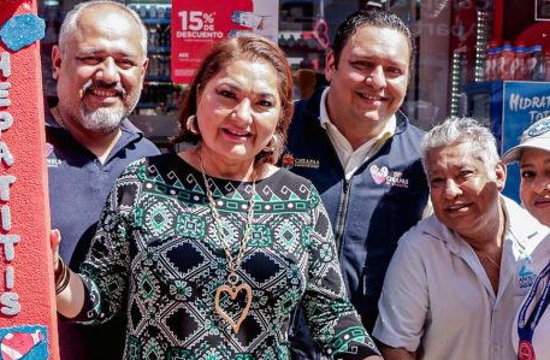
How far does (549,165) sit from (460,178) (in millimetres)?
279

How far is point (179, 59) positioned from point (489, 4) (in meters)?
1.98

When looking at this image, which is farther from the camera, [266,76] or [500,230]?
[500,230]

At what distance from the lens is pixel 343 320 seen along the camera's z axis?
1844 millimetres

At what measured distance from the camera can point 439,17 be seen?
521cm

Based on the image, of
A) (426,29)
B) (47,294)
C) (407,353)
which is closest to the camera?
(47,294)

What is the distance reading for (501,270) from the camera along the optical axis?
87.0 inches

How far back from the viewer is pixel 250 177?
6.02 ft

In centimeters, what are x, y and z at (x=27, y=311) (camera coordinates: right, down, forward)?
(-51, 27, 162)

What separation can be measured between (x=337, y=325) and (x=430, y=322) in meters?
0.45

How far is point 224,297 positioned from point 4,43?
0.71 metres

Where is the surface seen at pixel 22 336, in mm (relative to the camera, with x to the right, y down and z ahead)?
(-525, 325, 1622)

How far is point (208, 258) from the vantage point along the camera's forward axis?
5.60ft

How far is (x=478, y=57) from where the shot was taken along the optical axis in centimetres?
499

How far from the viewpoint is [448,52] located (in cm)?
519

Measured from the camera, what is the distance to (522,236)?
229 cm

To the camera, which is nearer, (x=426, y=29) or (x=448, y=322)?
(x=448, y=322)

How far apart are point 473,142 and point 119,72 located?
38.7 inches

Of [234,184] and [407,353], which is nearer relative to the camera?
[234,184]

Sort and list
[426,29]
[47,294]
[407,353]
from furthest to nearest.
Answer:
[426,29]
[407,353]
[47,294]

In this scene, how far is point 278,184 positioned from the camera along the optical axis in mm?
1838

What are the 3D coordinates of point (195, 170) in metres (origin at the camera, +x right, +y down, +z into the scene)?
(-0.18, -0.02, 1.80)

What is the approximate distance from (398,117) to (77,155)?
3.40 feet
